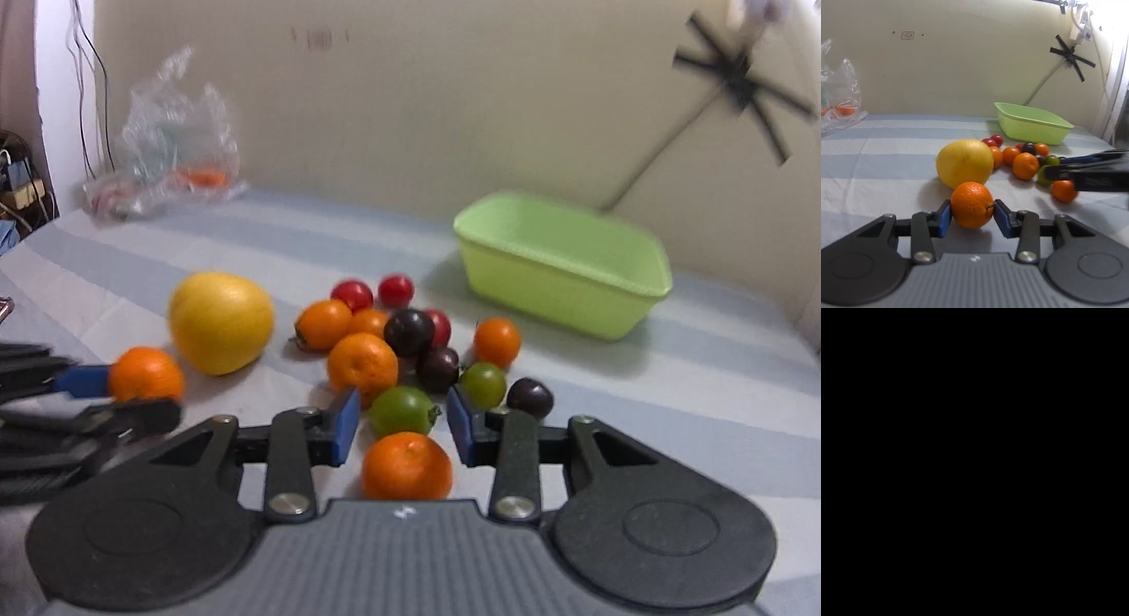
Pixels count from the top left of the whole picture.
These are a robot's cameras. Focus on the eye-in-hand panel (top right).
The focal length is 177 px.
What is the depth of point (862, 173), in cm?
21.3
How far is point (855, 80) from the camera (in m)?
0.345
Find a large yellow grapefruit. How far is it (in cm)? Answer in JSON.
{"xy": [965, 162], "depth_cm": 18.8}
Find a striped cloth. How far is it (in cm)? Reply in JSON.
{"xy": [864, 165], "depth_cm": 22.7}
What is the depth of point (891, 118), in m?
0.408
